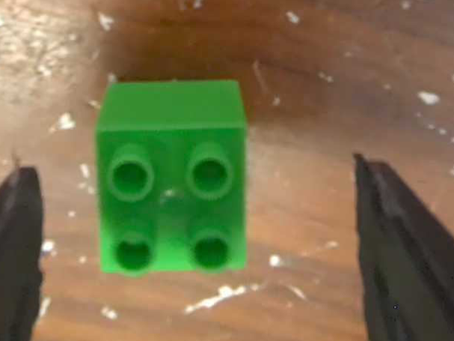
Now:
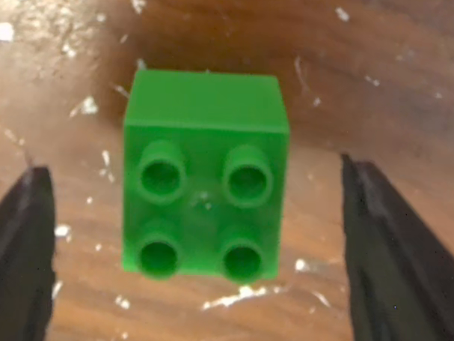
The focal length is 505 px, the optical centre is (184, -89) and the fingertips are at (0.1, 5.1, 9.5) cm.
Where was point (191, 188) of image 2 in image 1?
[158, 186]
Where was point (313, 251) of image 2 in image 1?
[285, 246]
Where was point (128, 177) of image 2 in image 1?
[102, 181]
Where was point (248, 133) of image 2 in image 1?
[208, 130]
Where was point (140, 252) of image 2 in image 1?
[116, 249]
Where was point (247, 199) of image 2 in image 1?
[210, 192]
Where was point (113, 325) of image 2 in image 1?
[101, 337]
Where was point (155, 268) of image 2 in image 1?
[130, 264]
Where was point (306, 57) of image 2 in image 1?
[263, 60]
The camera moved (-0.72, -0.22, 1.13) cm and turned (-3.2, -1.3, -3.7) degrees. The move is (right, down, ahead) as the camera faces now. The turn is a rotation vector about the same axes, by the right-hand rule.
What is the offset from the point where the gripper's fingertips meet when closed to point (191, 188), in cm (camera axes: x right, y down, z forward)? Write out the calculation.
Match in image 1: (158, 186)
Lens distortion: small
With the camera's turn undone = (158, 186) rotated by (3.2, 1.3, 3.7) degrees = (154, 148)
Disparity in y = 148 - 188 = -40 px
Pixels from centre = 148 - (-89) = 237 px
Depth = (focal length · move down - pixels from centre · move ahead) / disparity = (505 · (-0.22) - 237 · 1.13) / (-40) = (-111.1 - 267.81) / (-40) = -378.91 / (-40) = 9.5 cm
Right of the camera ≈ 0.1 cm
Down from the camera ≈ 4.8 cm
Offset = (right, down, depth) - fingertips = (0.1, 4.8, 9.5) - (0.1, 5.1, 9.5) = (0.0, -0.3, 0.0) cm
Between the fingers? yes
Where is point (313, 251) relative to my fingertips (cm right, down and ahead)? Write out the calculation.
Match in image 1: (285, 246)
Lens distortion: small
With the camera's turn undone = (285, 246) rotated by (3.2, 1.3, 3.7) degrees = (273, 214)
Disparity in x = 273 - 313 = -40 px
Pixels from centre = 273 - 184 = 89 px
Depth = (focal length · move right - pixels from centre · move ahead) / disparity = (505 · (-0.72) - 89 · 1.13) / (-40) = (-363.6 - 100.57) / (-40) = -464.17 / (-40) = 11.6 cm
Right of the camera ≈ 2.9 cm
Down from the camera ≈ 7.3 cm
Offset = (right, down, depth) - fingertips = (2.9, 7.3, 11.6) - (0.1, 5.1, 9.5) = (2.8, 2.2, 2.1) cm
Between the fingers? no
